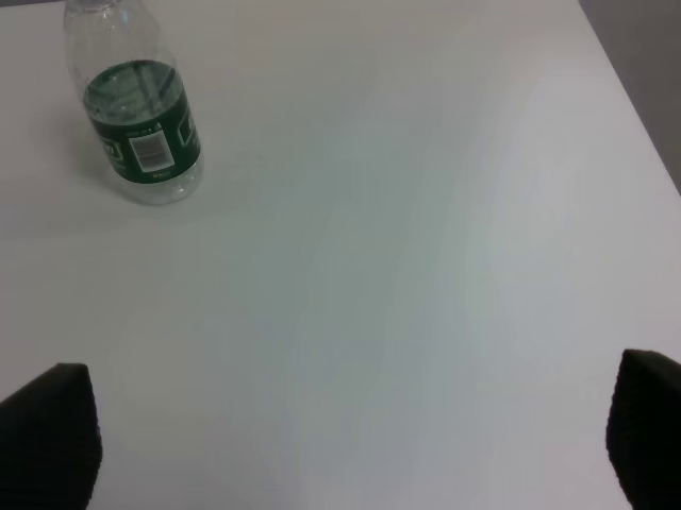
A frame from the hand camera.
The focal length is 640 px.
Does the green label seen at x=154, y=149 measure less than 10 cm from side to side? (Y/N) Y
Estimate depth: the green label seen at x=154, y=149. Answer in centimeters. ~39 cm
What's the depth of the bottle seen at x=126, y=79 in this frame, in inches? ~14 in
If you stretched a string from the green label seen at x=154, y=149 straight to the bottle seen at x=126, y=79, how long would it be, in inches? ~2 in
